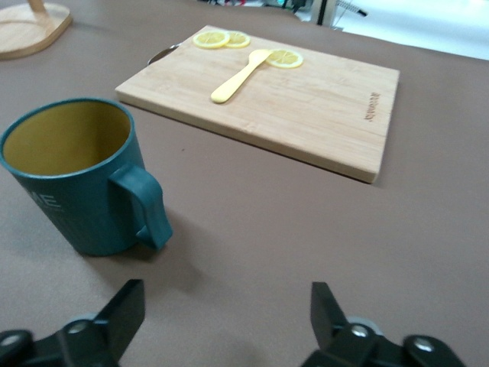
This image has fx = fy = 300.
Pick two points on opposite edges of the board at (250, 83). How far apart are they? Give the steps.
Actual size ≈ 32.4 cm
Endpoints: (165, 55), (388, 128)
Size in pixels = √((388 - 165)² + (128 - 55)²) = 235 px
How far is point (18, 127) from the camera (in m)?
0.20
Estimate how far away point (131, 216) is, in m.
0.22
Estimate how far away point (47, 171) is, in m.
0.22
